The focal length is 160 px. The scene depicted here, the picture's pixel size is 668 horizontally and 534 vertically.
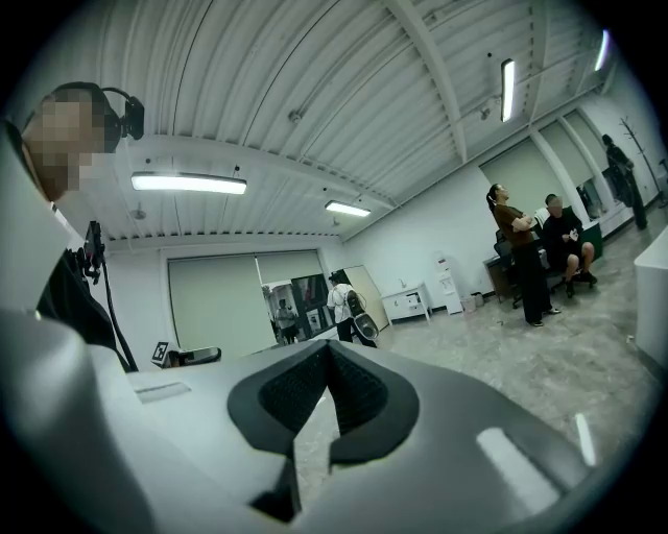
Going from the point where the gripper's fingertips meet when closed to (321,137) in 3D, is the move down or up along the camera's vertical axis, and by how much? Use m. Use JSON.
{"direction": "up", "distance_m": 1.602}

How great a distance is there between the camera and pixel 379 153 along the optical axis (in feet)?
6.976

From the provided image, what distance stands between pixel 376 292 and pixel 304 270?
2.155m

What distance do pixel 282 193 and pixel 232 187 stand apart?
99.4 cm

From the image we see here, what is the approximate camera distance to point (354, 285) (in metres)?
4.099

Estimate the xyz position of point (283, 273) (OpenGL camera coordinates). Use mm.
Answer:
(-1128, -240, -3796)

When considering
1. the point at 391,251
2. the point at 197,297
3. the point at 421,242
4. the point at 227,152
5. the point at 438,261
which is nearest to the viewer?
the point at 227,152

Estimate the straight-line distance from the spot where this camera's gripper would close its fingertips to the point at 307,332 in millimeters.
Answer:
3916

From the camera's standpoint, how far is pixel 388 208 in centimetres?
360.8

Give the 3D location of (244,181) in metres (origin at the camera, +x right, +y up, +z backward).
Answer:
(-0.937, 0.914, -1.518)

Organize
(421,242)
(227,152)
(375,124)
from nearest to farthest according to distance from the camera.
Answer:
(227,152), (375,124), (421,242)

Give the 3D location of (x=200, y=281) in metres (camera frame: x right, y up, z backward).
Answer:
(-2.481, -0.330, -2.557)

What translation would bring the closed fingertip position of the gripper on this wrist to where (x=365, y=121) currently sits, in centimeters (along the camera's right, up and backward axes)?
(45.6, 180.4, -141.2)

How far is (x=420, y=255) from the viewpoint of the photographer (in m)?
3.584

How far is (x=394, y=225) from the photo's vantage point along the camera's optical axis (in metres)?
4.010

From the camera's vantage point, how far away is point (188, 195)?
1614 millimetres

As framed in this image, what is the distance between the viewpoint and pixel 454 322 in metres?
2.341

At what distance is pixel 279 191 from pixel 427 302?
4.012 metres

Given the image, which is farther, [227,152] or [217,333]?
[217,333]

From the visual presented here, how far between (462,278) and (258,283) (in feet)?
14.901

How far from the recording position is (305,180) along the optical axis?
7.485 ft

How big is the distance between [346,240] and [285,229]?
89.63 inches

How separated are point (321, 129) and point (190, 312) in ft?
11.583

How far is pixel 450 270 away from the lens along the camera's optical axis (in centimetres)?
281.7

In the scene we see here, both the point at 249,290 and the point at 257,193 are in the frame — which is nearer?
the point at 257,193

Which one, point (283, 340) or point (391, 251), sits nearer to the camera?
point (283, 340)

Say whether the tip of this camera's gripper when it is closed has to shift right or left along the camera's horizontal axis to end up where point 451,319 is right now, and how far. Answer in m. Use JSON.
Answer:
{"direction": "right", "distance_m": 2.387}
